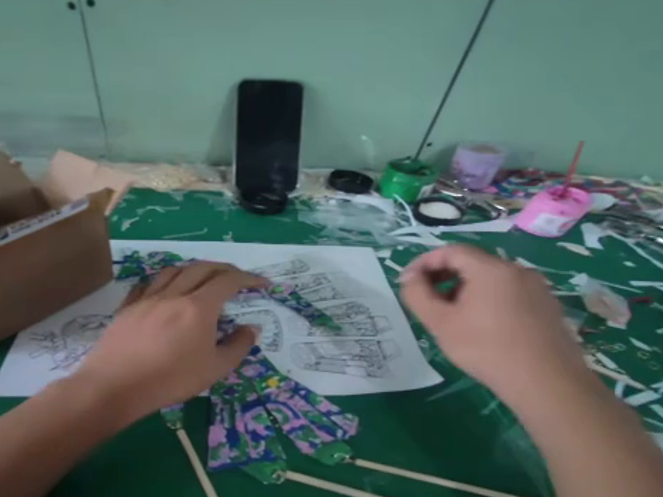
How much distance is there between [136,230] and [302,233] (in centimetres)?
16.7

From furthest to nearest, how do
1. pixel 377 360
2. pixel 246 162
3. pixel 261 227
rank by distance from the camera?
pixel 246 162
pixel 261 227
pixel 377 360

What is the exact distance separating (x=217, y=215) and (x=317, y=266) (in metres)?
0.137

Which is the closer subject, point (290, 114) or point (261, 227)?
point (261, 227)

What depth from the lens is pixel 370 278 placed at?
0.429m

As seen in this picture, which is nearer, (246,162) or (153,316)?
(153,316)

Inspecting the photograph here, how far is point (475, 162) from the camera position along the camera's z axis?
2.083ft

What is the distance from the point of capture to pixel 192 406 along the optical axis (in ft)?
0.871

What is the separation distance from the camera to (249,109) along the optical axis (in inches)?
20.76

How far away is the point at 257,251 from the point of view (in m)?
0.434

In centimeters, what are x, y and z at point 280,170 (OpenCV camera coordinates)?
(-6.0, -11.5, 53.9)

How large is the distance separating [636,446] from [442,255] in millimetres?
151

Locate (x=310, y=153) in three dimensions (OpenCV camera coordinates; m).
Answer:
(-0.031, -0.158, 0.621)

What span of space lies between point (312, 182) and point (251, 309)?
0.282 meters

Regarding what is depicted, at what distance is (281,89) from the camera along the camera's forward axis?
53.6 cm

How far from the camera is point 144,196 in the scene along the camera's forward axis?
1.605 feet

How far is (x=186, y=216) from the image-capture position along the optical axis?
18.52 inches

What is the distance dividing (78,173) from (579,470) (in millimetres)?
374

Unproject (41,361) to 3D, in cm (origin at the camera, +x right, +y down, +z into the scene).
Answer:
(-19.6, 10.0, 27.3)

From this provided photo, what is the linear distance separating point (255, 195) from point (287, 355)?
27.6 cm

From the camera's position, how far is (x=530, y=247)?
1.777 feet

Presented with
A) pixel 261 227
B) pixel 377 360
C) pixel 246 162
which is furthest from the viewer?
pixel 246 162
